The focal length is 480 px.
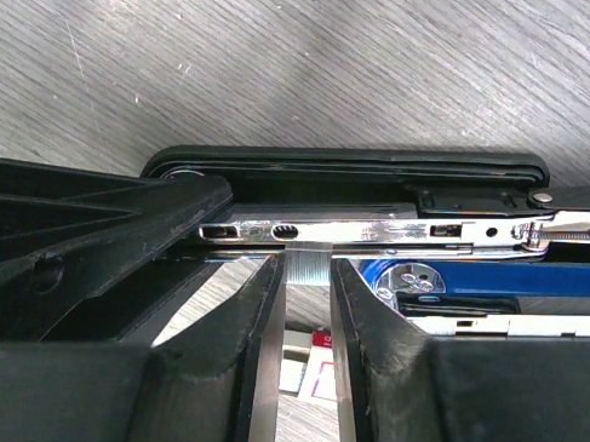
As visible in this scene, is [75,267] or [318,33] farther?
[318,33]

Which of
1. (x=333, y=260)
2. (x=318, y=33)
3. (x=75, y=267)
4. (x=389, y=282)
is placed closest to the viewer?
(x=75, y=267)

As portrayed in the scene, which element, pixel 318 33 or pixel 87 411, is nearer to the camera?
pixel 87 411

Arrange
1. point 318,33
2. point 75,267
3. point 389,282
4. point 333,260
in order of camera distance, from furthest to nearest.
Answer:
point 389,282 → point 318,33 → point 333,260 → point 75,267

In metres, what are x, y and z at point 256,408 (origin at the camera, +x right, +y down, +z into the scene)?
(-0.006, 0.031, 0.080)

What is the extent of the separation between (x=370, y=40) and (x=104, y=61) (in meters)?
0.10

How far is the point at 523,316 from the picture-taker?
0.553ft

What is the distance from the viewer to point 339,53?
6.52 inches

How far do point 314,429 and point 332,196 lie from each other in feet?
0.46

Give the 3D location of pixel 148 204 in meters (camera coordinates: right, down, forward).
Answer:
(-0.047, -0.006, 0.155)

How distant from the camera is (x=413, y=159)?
0.18 meters

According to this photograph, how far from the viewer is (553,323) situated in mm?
169

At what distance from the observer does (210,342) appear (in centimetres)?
8.2

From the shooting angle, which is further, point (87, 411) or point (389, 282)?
point (389, 282)

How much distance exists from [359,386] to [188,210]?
0.11 meters

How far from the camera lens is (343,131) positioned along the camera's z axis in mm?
178

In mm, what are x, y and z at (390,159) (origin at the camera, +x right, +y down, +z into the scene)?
(36, -23, 178)

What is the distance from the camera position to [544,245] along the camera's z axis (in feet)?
0.56

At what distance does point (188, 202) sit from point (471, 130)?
10.5 centimetres

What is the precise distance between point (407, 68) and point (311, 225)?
0.07m

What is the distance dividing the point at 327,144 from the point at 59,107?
0.349 ft

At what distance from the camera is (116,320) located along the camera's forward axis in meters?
0.14

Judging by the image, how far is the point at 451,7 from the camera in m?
0.15
